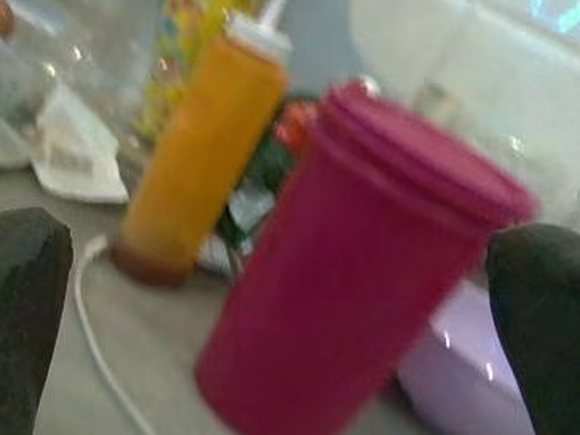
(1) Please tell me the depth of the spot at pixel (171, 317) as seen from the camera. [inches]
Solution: 14.1 inches from the camera.
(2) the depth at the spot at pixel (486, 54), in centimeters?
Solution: Around 56.5 centimeters.
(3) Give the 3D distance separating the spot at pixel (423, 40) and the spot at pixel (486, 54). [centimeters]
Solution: Looks like 5.4 centimeters.
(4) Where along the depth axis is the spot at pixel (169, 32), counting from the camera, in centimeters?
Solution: 53.9 centimeters, roughly.
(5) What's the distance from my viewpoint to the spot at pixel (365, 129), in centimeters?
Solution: It's about 26.4 centimeters away.
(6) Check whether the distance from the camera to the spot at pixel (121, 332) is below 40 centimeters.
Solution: Yes.
